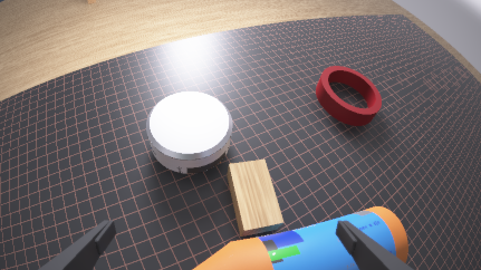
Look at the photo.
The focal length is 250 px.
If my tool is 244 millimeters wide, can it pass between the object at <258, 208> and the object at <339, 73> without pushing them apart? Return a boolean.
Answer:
False
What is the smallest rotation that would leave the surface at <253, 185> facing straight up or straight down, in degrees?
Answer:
0
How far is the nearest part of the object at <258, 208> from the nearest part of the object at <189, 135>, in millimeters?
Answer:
13
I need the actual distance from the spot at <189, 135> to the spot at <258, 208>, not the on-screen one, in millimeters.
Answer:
89
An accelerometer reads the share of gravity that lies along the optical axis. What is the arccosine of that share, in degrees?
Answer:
37
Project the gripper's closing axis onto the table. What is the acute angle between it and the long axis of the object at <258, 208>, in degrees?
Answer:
79
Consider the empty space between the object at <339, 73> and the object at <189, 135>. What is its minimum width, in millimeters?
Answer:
136
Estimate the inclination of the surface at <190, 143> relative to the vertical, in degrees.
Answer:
90
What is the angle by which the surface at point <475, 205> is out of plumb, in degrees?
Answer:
90
